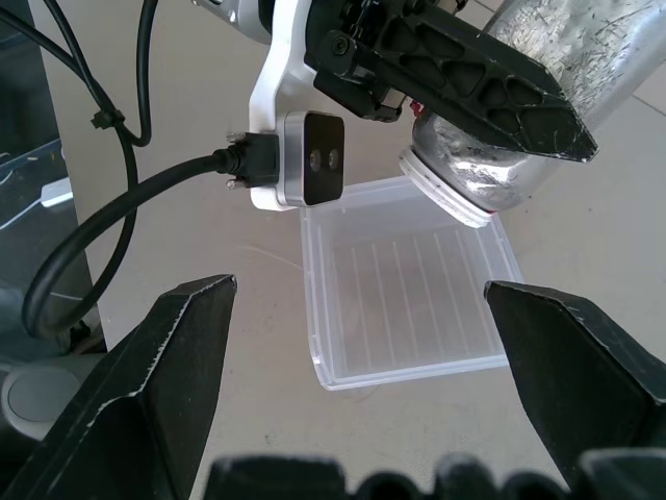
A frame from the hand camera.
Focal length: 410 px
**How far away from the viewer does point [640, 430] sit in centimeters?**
6.0

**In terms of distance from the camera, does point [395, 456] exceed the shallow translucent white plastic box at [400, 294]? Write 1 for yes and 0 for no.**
0

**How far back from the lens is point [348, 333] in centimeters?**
24.7

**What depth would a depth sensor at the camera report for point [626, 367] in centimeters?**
6.2

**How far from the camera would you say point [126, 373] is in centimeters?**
6.1

